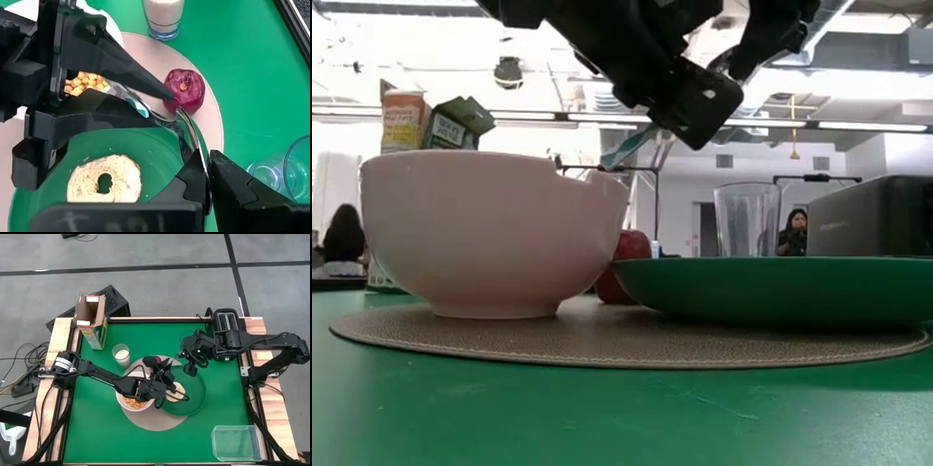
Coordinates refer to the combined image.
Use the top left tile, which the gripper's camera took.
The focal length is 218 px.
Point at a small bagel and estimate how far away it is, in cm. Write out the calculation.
Position in the image: (104, 177)
Edges: (70, 178), (139, 178)
Apparent span = 139 − 70 = 69 px
Physical span ≈ 9.6 cm
Distance = focal length × physical span ÷ apparent span = 218 × 9.6 ÷ 69 = 30.3 cm
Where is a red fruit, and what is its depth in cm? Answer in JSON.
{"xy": [185, 90], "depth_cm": 29.6}
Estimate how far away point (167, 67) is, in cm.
39.2
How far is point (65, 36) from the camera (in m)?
0.13
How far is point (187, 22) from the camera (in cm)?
42.6
